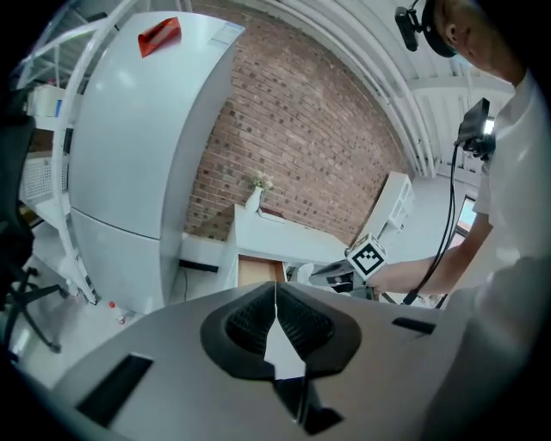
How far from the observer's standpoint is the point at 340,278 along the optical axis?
284mm

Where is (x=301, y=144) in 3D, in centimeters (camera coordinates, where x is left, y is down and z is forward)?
(-23.1, -69.1, 109.2)

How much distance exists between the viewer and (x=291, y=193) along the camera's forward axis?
1.261 metres

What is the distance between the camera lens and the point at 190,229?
3.526 feet

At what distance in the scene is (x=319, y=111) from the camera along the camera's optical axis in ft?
3.294

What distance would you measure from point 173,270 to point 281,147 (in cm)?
136.1

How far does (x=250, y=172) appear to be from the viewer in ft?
3.470

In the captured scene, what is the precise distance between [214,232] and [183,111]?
1045mm

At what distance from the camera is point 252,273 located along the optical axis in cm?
77.2

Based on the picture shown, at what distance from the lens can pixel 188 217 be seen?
1026 mm

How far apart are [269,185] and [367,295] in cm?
97.1

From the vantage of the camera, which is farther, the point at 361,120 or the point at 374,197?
the point at 374,197

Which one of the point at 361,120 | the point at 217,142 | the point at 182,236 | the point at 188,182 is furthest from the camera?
the point at 361,120

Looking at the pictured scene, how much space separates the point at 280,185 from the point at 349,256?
1020mm

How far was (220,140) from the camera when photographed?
2.873 feet

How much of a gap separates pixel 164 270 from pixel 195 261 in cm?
66.0

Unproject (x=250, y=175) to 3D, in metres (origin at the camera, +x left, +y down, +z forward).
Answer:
(0.227, -0.373, 1.063)

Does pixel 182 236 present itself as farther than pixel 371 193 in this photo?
No

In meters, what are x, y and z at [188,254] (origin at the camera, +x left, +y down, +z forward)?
(0.872, 0.351, 1.114)

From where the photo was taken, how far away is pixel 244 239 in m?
0.633

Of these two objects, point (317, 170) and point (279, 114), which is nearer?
point (279, 114)

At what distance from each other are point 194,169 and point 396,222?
2741mm

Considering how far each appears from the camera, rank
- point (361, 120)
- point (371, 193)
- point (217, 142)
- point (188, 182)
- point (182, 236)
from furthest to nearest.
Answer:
point (371, 193)
point (361, 120)
point (182, 236)
point (217, 142)
point (188, 182)
